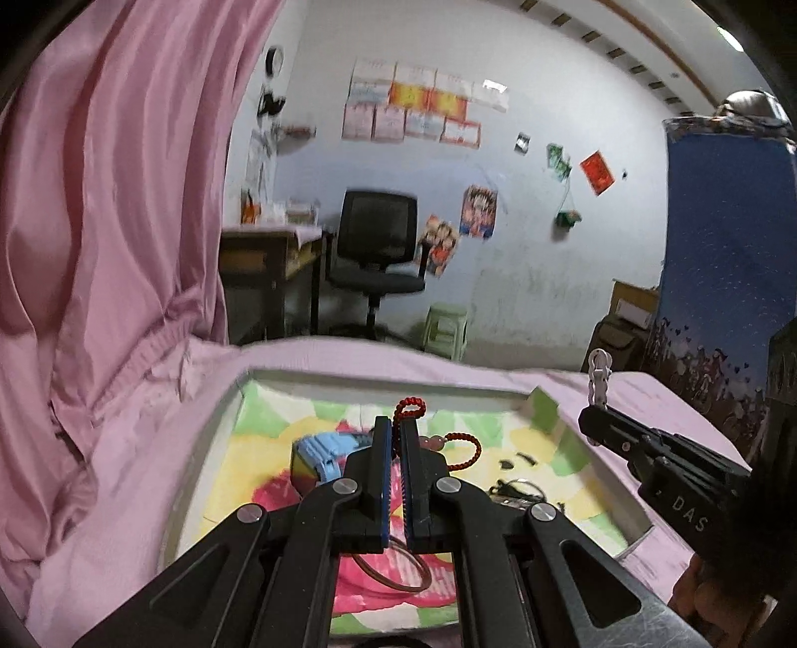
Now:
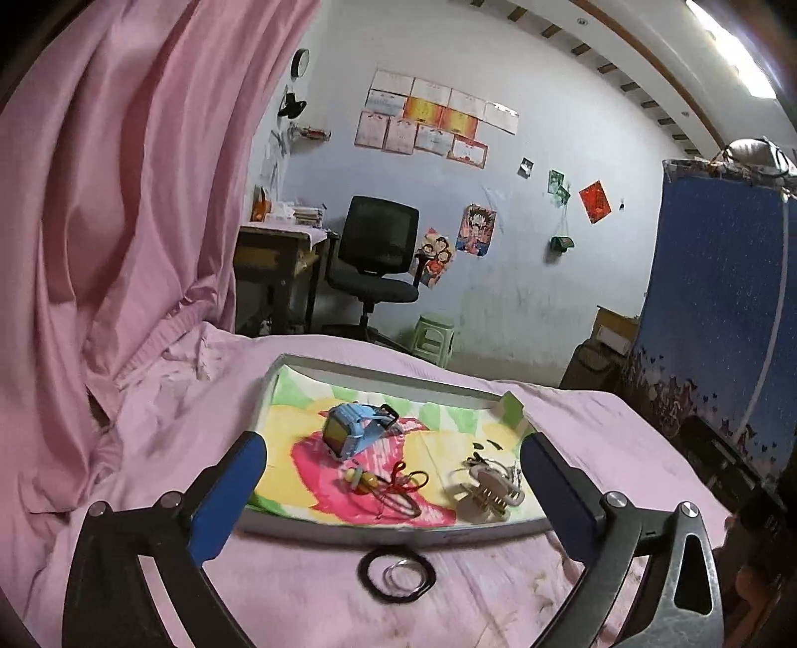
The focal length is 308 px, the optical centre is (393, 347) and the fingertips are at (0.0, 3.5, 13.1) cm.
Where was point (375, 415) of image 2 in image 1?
[357, 447]
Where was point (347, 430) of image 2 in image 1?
[315, 474]
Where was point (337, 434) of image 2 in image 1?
[304, 478]
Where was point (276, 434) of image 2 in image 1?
[237, 475]
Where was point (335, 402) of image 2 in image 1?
[316, 424]
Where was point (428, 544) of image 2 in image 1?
[436, 628]
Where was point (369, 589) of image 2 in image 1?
out of view
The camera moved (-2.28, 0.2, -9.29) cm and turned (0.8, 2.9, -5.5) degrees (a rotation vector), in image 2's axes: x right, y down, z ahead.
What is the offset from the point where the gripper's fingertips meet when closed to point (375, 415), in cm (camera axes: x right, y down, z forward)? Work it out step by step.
In image 1: (357, 447)
Lens distortion: small
With the camera's turn undone = (357, 447) rotated by (-0.8, -2.9, 5.5) degrees = (331, 448)
Parallax in x = 331 - 375 = -44 px
Pixels from centre = 331 - 393 = -62 px
Depth = (focal length * move right - pixels from centre * move ahead) / parallax = (308 * (-2.28) - (-62) * (-9.29)) / (-44) = (-702.24 - 575.98) / (-44) = -1278.22 / (-44) = 29.1 cm
Right of the camera ~ -1.7 cm
Down from the camera ~ 6.6 cm
Offset = (right, down, depth) - fingertips = (-1.7, 6.6, 29.1) - (0.0, 3.5, 13.1) = (-1.7, 3.1, 16.0) cm
Is that point where the fingertips would close? no
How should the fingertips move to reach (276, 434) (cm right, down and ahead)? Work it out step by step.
In image 1: (237, 475)
Lens distortion: too large to triangulate
Depth ~ 28.2 cm
Right of the camera ~ -11.6 cm
Down from the camera ~ 8.7 cm
Offset = (right, down, depth) - fingertips = (-11.6, 8.7, 28.2) - (0.0, 3.5, 13.1) = (-11.6, 5.2, 15.1) cm
Is that point where the fingertips would close? no
